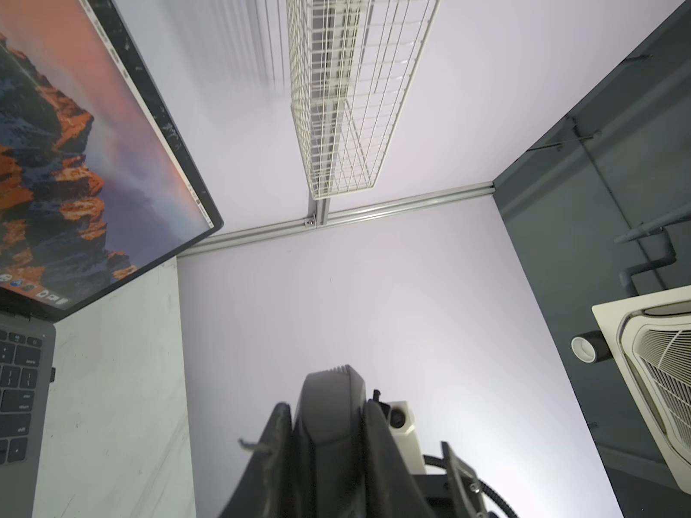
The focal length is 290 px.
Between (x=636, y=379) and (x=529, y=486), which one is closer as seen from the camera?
(x=529, y=486)

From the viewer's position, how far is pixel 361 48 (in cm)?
38.4

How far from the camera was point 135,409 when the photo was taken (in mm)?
433

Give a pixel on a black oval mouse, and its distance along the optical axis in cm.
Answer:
[328,395], 9.1 cm

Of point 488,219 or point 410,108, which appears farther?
point 488,219

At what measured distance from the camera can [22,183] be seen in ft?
0.62

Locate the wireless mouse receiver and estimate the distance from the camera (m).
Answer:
(53, 374), 0.290 m

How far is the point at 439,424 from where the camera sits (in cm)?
72.9

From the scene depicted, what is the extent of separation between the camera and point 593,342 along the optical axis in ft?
6.20

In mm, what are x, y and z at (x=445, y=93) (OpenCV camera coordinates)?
(176, -274, 521)

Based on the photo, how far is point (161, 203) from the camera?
280 millimetres

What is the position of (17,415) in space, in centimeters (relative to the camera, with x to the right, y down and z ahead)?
(-29.4, 13.1, 24.4)

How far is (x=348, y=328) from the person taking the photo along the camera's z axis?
0.77 metres

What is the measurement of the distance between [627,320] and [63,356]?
2.35 meters

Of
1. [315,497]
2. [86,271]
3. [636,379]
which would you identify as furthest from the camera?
[636,379]

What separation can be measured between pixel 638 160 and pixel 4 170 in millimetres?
3095

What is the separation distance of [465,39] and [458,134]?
0.768 feet

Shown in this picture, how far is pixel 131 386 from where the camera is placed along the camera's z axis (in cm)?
43.4

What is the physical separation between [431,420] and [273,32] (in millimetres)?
795
